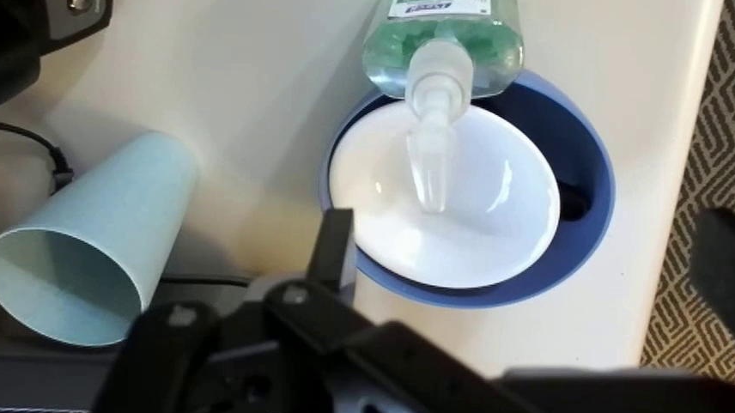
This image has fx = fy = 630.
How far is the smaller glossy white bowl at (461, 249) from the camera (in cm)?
36.7
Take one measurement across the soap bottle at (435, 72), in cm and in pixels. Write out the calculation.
True size ≈ 5.8 cm
Opposite edges: (368, 35), (479, 97)
Size in the image = √((479 − 368)² + (97 − 35)²) = 127 px
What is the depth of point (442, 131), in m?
0.226
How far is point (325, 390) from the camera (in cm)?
9.9
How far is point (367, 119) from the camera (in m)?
0.349
